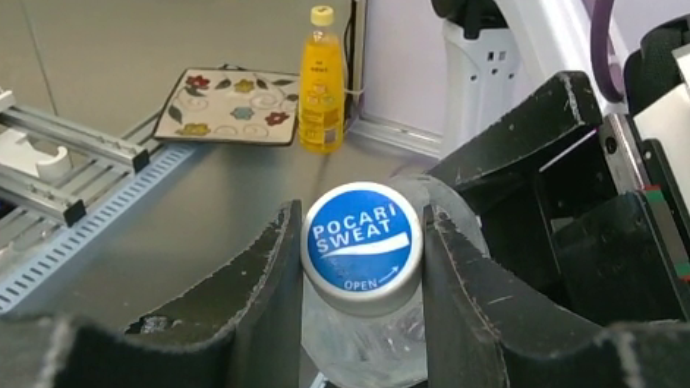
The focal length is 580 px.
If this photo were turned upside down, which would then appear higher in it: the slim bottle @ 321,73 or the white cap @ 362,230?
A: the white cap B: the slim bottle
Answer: A
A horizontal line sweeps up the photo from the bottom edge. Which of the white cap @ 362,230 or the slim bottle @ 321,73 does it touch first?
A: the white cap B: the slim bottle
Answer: A
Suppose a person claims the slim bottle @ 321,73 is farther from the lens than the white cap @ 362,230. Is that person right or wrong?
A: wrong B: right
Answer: B
